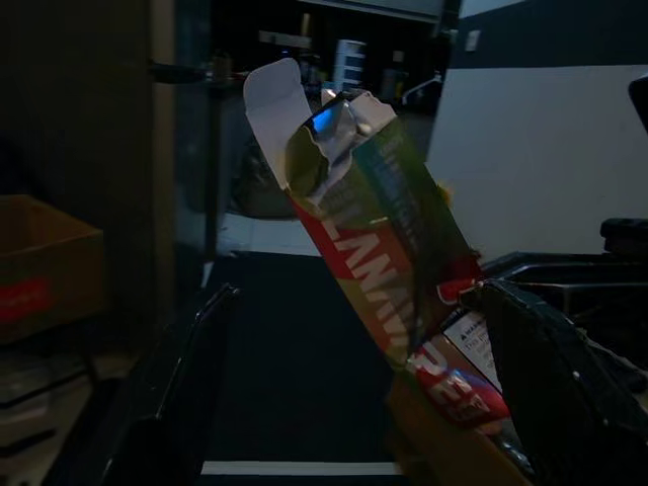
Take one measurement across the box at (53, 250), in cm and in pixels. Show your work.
True size ≈ 24.4 cm
Edges: (53, 208), (53, 326)
Apparent size = 326 - 208 = 118 px
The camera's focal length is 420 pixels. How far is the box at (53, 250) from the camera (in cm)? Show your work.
Distance = focal length · true size / apparent size = 420 · 24.4 / 118 = 86.8 cm
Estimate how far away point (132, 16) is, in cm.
88.9
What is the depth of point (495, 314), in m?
0.100
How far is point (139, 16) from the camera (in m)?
0.891
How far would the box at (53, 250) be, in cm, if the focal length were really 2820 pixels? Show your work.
Distance = focal length · true size / apparent size = 2820 · 24.4 / 118 = 583.1 cm
